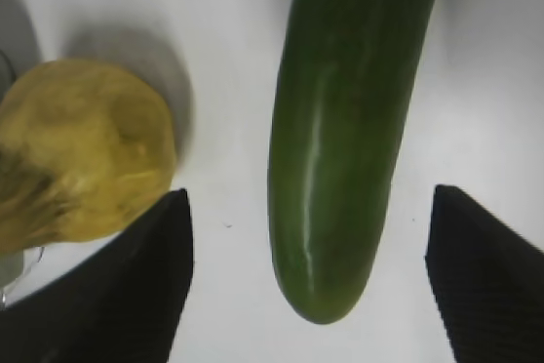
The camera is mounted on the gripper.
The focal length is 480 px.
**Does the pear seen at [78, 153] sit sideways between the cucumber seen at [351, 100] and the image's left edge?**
yes

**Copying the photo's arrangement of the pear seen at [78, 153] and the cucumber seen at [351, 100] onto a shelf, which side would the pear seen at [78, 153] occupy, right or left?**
left

